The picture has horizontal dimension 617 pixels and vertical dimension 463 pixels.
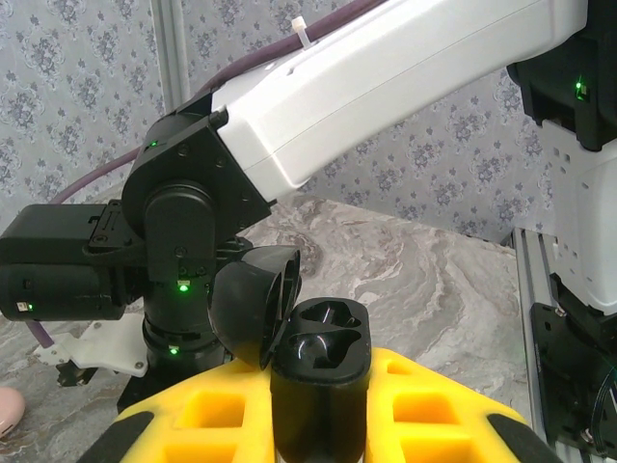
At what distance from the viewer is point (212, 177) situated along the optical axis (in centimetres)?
16.6

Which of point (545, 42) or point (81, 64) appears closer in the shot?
point (545, 42)

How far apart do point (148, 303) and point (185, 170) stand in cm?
10.2

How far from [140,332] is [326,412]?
0.232 m

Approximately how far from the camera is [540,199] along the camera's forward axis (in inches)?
25.50

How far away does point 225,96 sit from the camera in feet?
0.557

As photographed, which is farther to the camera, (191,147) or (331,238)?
(331,238)

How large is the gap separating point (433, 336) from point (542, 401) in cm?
12.7

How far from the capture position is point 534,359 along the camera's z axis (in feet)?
1.444

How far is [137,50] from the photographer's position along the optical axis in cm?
70.7

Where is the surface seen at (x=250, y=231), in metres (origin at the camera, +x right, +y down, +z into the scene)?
(-0.092, -0.001, 0.619)

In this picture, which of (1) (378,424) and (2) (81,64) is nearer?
(1) (378,424)

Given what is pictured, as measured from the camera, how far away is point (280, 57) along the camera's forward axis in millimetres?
173

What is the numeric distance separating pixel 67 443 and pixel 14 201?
39.7cm

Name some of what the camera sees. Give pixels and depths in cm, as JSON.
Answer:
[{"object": "charging case", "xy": [323, 371], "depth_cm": 6.4}]

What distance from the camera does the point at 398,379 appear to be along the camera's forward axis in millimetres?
68

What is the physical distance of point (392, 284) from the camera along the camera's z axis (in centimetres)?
53.8

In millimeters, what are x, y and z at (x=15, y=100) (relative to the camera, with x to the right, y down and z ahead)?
(-411, -185, 529)
